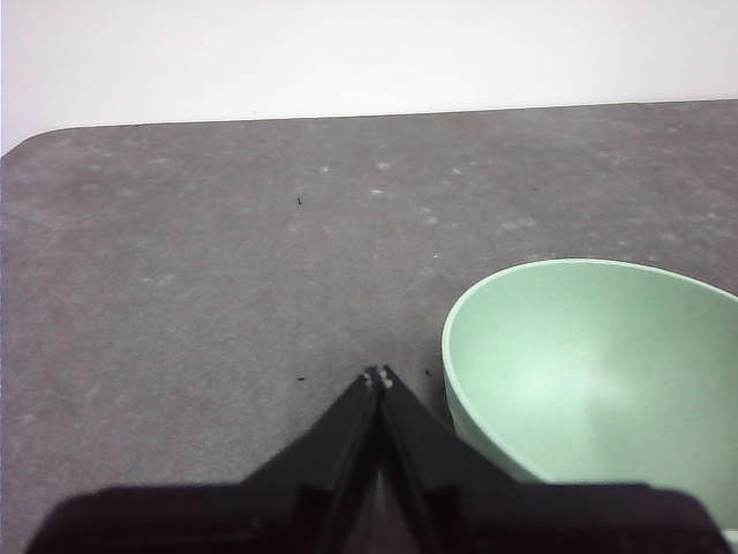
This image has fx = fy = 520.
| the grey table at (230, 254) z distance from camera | 42.4 cm |
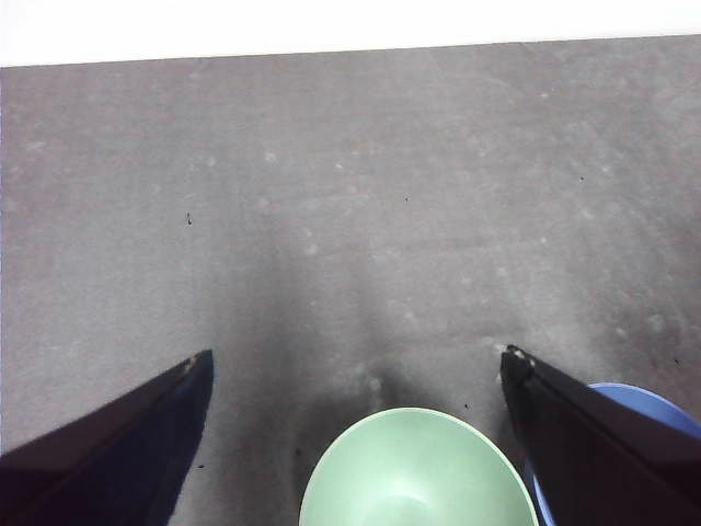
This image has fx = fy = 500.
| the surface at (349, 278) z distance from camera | 50.3 cm |
